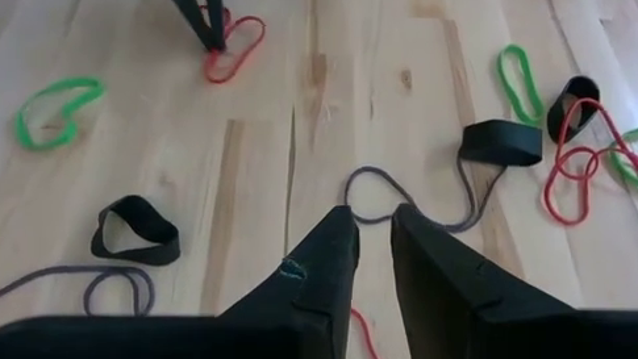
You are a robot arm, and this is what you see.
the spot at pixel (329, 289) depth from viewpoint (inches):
2.6
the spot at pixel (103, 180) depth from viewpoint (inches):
10.6
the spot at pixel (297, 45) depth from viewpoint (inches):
12.8
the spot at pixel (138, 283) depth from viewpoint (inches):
9.5
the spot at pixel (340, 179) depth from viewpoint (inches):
10.8
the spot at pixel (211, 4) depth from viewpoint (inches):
11.7
